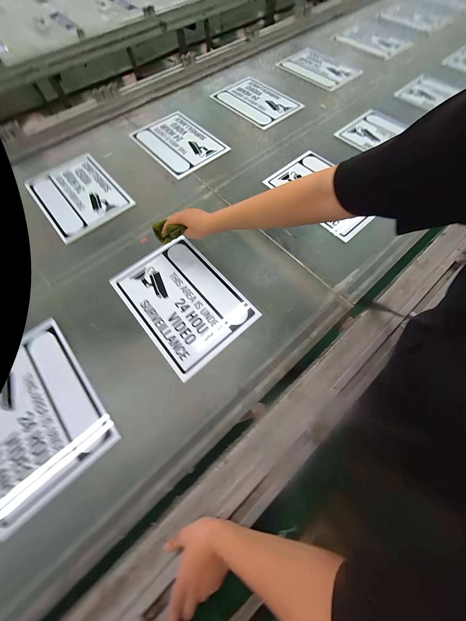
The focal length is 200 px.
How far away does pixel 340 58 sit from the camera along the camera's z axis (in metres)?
0.959

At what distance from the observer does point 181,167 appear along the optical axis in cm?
72.0

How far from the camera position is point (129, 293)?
0.528 m

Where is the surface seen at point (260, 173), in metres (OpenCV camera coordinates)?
(0.097, -0.490, 0.701)

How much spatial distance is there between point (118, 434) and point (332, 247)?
71.6 cm

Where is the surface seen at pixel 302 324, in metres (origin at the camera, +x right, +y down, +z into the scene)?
(0.177, 0.035, 0.498)

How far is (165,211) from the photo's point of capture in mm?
674

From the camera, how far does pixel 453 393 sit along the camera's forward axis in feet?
1.039

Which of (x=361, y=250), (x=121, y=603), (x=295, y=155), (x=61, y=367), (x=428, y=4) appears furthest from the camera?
(x=428, y=4)

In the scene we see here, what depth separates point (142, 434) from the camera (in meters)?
0.420

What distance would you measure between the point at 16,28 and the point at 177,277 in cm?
183.9

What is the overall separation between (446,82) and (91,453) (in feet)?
6.088

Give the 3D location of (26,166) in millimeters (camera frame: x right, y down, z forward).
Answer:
(-772, -538, 733)

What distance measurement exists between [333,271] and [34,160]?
114.0 centimetres

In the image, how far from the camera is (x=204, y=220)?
17.17 inches

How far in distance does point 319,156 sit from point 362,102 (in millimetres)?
395

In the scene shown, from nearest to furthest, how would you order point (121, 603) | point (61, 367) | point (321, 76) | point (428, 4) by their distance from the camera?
point (121, 603)
point (61, 367)
point (321, 76)
point (428, 4)

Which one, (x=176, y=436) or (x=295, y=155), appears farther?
(x=295, y=155)

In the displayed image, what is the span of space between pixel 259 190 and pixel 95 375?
74.2cm

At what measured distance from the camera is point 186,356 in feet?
1.543

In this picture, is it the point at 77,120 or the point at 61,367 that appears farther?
the point at 77,120

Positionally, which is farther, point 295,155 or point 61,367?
point 295,155

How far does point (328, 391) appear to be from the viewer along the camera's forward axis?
1.379 ft
